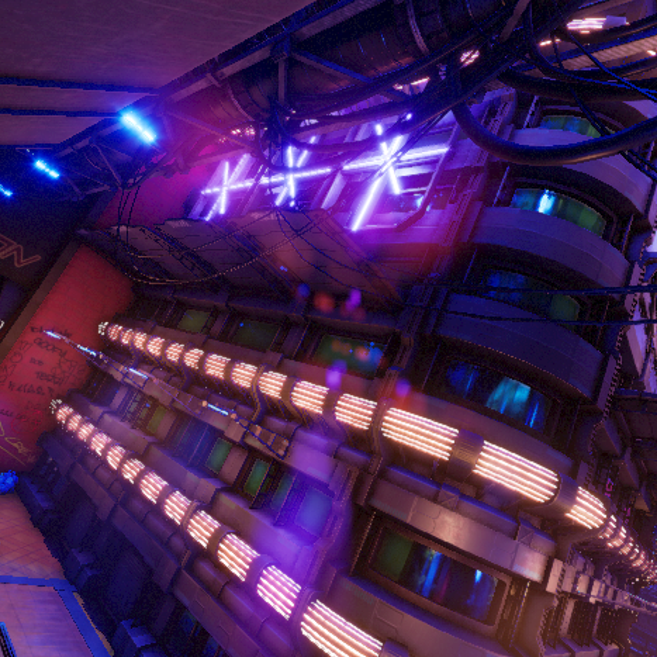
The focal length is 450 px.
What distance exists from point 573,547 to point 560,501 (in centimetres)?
373

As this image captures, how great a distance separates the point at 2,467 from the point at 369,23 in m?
26.1

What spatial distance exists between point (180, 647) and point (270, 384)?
313 inches

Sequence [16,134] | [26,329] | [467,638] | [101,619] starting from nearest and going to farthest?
[16,134]
[467,638]
[101,619]
[26,329]

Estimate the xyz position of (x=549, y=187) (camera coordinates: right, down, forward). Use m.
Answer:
(6.66, -4.23, 13.32)

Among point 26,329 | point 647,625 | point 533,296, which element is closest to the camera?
point 533,296

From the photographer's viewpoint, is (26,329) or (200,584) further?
(26,329)

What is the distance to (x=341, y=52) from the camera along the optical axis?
26.9ft

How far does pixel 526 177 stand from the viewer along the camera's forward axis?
13.6m

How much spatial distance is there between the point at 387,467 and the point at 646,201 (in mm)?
11085

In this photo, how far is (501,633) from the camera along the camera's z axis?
10339 millimetres

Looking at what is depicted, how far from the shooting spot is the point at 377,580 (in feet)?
34.5

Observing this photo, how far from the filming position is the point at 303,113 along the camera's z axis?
8481mm

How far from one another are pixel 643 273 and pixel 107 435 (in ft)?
69.7

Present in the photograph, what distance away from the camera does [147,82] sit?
5.40m

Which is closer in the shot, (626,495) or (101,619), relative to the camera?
(101,619)

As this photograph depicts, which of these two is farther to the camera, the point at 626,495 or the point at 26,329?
the point at 26,329

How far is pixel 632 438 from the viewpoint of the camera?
1500cm

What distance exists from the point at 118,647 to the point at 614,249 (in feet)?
60.3

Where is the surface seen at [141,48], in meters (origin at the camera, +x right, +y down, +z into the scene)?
(-1.74, -2.61, 4.30)

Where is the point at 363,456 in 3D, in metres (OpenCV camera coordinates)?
(0.96, 3.43, 11.98)

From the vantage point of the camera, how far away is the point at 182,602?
42.6ft

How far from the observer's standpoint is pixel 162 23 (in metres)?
3.79
